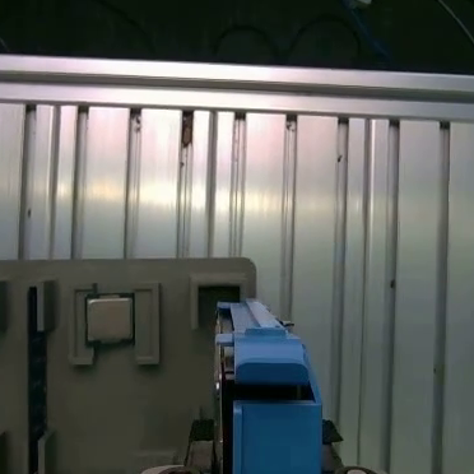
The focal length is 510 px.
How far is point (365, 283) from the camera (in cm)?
38.9
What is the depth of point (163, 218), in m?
0.39
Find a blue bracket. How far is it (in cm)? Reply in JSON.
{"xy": [275, 430], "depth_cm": 11.4}
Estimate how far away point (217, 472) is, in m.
0.13
